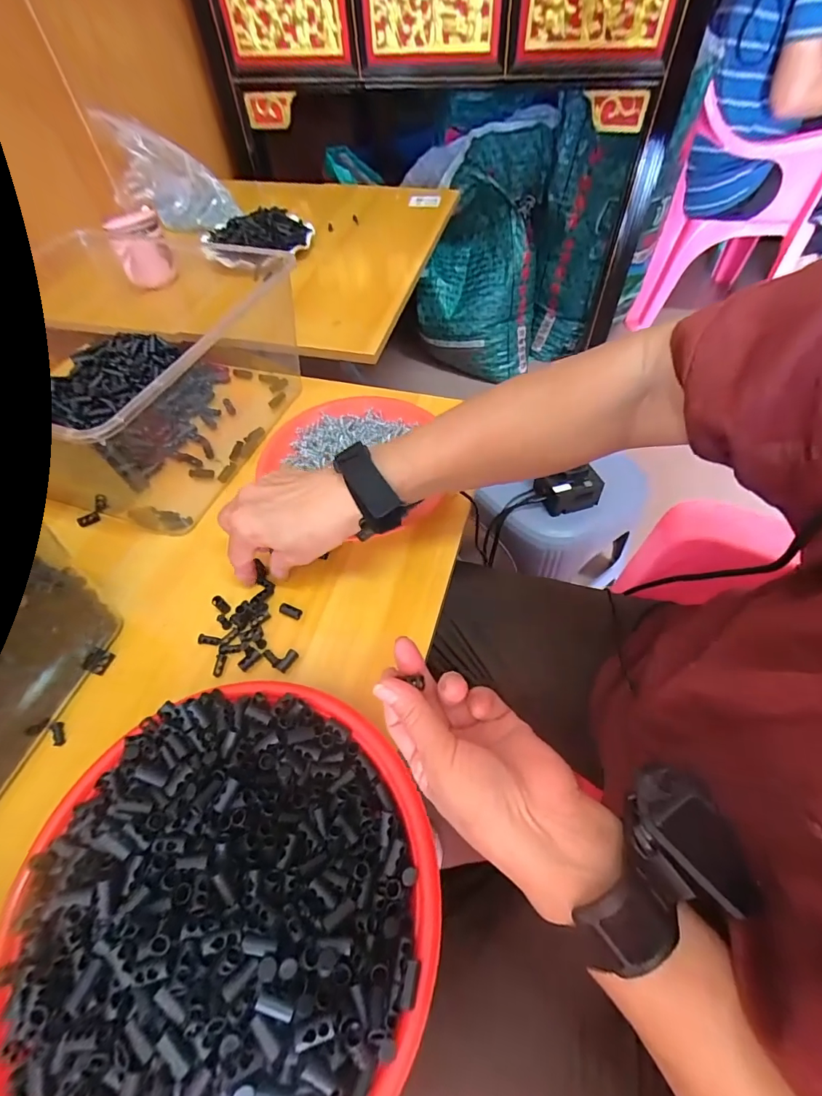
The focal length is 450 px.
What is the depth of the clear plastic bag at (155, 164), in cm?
79.6
